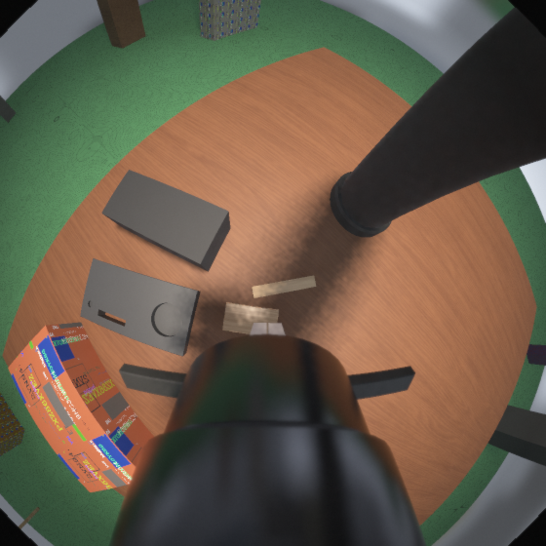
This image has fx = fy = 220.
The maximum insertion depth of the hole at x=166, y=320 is 1.0 centimeters.
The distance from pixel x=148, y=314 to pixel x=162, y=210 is 10.7 centimeters.
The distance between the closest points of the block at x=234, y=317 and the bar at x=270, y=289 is 0.8 centimeters.
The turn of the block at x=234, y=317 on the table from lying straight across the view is 8°.
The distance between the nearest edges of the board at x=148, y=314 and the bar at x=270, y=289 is 5.6 centimeters.
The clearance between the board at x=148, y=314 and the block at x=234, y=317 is 3.1 centimeters.
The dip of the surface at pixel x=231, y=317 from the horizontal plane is 0°.
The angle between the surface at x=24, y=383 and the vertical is 90°.
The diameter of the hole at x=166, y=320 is 3.6 centimeters.
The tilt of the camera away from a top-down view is 11°.
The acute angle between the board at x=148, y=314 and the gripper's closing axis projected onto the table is 13°.
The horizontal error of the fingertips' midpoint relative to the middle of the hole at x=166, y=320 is 9.3 centimeters.
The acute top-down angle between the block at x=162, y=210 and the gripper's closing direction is 24°.
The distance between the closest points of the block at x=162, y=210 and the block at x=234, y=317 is 3.9 centimeters.
